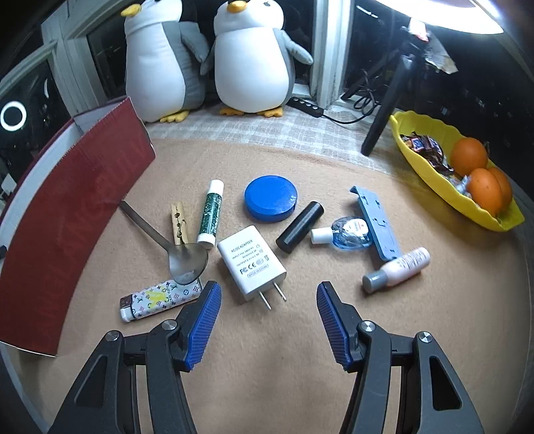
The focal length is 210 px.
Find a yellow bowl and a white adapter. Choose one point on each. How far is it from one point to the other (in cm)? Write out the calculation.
Yellow bowl: pixel (405, 122), depth: about 23.0 cm
White adapter: pixel (249, 258), depth: about 14.8 cm
Difference across the image: about 29.0 cm
Depth difference = 23.0 - 14.8 = 8.2 cm
Straight-line distance = sqrt(difference across the image^2 + depth difference^2) = sqrt(29.0^2 + 8.2^2) = 30.1 cm
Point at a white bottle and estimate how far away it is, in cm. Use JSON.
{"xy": [401, 268], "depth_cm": 14.3}
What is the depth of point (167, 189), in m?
0.216
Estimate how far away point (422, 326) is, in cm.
13.3
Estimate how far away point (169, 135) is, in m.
0.279
